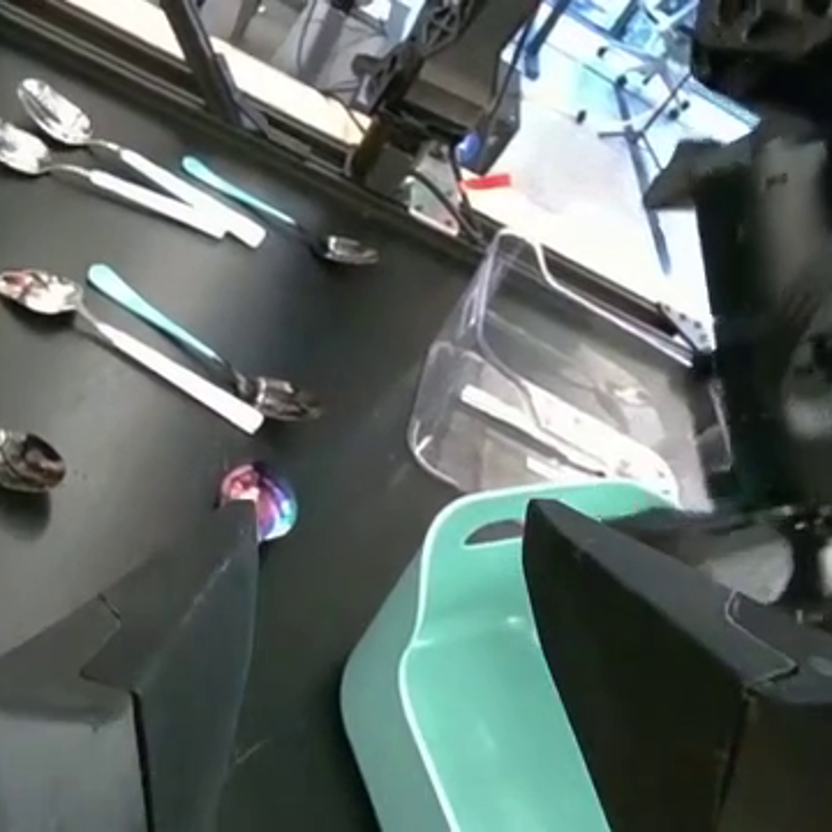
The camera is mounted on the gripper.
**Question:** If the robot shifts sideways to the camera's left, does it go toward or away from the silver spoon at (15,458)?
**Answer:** Toward.

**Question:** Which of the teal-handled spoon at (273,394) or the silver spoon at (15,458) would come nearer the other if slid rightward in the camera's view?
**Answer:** The silver spoon.

